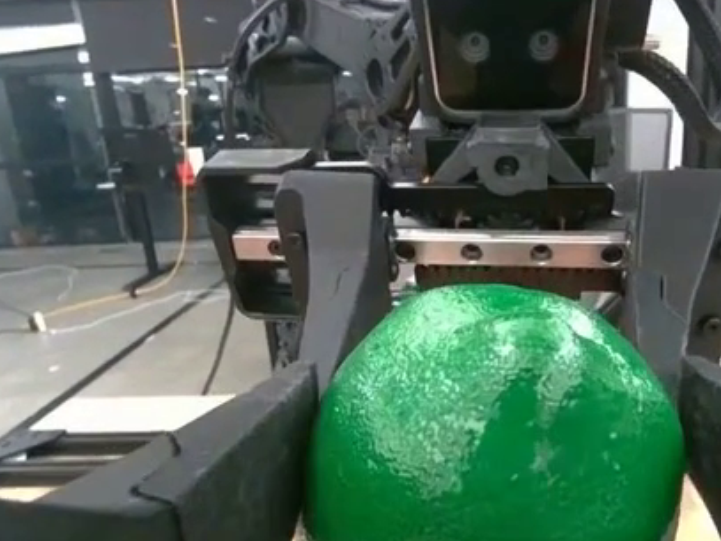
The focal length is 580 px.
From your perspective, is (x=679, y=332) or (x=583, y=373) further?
(x=679, y=332)

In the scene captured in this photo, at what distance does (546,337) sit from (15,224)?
5.550 m

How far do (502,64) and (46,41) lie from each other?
16.576 feet

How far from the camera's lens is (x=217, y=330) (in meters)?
3.580

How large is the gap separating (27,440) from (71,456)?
0.213 ft

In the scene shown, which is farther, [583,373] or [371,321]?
[371,321]

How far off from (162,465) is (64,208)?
17.264ft

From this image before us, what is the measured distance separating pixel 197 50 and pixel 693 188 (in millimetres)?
4585

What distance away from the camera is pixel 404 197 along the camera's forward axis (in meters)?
0.173

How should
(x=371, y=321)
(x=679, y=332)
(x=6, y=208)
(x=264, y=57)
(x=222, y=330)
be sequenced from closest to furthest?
(x=679, y=332)
(x=371, y=321)
(x=264, y=57)
(x=222, y=330)
(x=6, y=208)

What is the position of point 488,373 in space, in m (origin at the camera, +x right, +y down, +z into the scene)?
(0.018, 0.015, 0.079)

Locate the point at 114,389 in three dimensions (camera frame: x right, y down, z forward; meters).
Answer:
(-1.172, 0.576, 2.929)

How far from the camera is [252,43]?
47.8 cm

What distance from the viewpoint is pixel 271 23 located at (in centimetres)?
46.9

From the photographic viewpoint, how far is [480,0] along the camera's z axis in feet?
0.484

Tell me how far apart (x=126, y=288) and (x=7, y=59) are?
186.7 centimetres

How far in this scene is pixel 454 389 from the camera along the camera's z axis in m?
0.080

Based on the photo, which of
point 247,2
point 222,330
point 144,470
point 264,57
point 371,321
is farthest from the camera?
point 247,2

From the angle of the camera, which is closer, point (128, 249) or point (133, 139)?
point (133, 139)

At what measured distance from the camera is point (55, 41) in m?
4.409

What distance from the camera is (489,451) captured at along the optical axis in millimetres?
76

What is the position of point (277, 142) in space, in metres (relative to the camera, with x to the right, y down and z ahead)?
(-0.068, -0.107, 0.499)

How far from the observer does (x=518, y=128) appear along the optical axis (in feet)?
0.534
